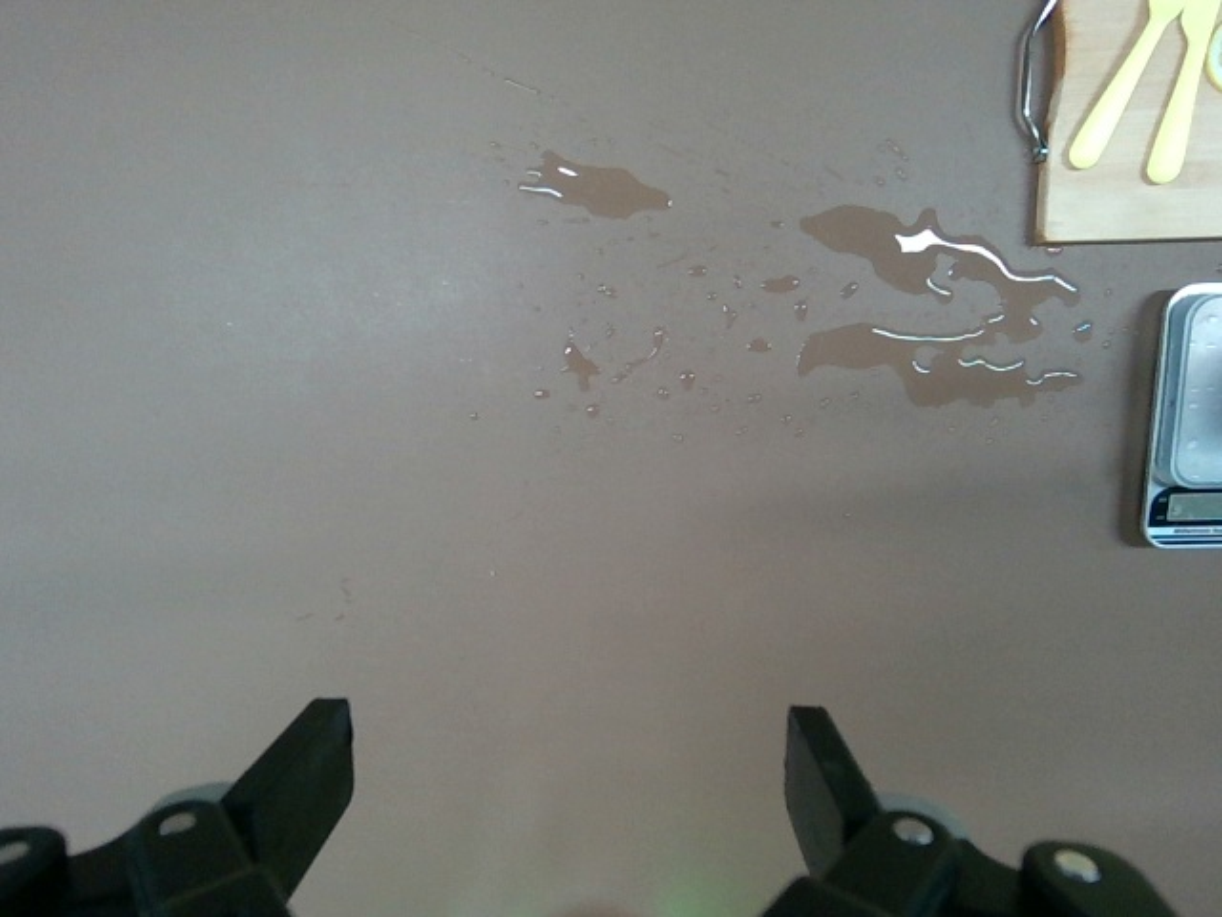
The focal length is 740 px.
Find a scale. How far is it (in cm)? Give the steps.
Pixel: (1180, 511)
Endpoints: (1181, 291), (1181, 547)
Size in the image = 547 - 291 = 256 px
Real size ≈ 19.9 cm
Distance from the camera = focal length × real size / size in the image = 740 × 19.9 / 256 = 57.5 cm
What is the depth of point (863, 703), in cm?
63.6
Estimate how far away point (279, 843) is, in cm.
12.2
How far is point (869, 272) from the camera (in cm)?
56.9
